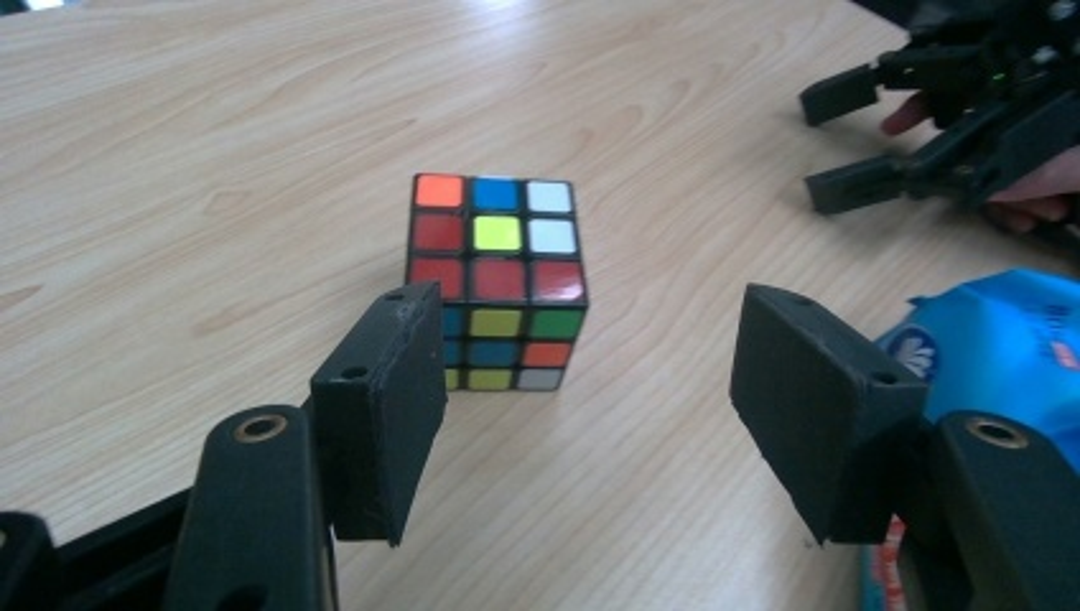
Quick check: the puzzle cube wider than 0.1 m? Answer yes or no.
no
At what distance from the camera does the puzzle cube appear in m?
The camera sees the puzzle cube at a depth of 0.181 m.
